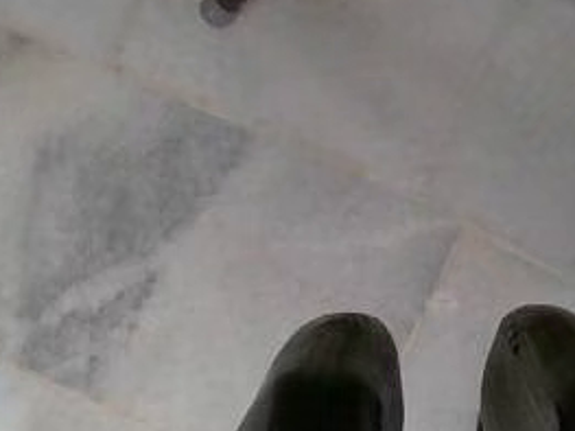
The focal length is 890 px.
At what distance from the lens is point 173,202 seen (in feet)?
2.401

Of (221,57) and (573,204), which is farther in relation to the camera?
(221,57)

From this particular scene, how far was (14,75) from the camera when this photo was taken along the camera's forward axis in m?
0.788

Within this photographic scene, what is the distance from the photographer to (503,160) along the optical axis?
0.667 metres

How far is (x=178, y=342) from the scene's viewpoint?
2.347 ft

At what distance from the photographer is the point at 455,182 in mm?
675

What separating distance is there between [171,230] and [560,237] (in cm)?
30.8

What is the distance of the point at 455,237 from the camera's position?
66.9 cm

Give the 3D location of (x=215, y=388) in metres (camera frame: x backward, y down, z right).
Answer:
(-0.702, 0.138, -0.056)

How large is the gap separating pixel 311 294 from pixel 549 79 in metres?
0.246

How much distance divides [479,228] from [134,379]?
30.1 centimetres

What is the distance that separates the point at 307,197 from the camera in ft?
2.306

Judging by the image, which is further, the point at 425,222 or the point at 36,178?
the point at 36,178

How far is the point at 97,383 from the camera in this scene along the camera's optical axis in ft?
2.390

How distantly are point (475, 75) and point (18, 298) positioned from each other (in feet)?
1.362

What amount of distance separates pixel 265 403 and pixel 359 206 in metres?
0.617

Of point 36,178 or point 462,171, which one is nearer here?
point 462,171

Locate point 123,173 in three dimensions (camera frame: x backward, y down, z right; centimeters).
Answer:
(-74.7, -3.2, -13.2)

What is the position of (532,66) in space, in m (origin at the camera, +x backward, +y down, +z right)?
(-0.671, -0.113, 0.188)

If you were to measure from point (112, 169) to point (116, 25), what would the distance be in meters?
0.122

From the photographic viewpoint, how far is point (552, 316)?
90 mm
